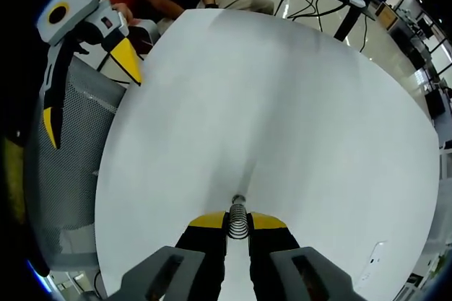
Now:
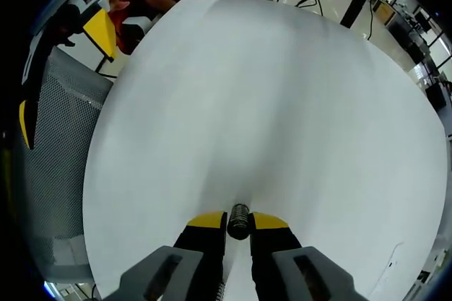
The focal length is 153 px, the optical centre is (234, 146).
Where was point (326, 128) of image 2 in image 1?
[310, 135]
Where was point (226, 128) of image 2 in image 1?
[227, 135]
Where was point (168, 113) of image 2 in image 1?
[178, 121]
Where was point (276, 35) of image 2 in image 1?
[272, 49]
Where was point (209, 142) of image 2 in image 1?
[213, 146]
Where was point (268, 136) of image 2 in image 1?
[260, 142]
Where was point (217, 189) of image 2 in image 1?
[219, 184]
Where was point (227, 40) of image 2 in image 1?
[228, 54]
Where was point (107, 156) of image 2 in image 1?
[122, 156]
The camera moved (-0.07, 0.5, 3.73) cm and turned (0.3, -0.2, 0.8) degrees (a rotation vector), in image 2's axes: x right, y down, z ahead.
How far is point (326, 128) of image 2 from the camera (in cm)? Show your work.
Match in image 1: (310, 135)
Lens distortion: too large to triangulate
Estimated depth ≈ 15.2 cm
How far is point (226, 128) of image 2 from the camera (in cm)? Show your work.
Match in image 1: (227, 135)
Lens distortion: small
With the camera's turn undone = (227, 135) rotated by (-0.3, 0.2, -0.8) degrees = (227, 136)
Disparity in y = 136 − 128 = 8 px, too small to triangulate
Estimated depth ≈ 15.6 cm
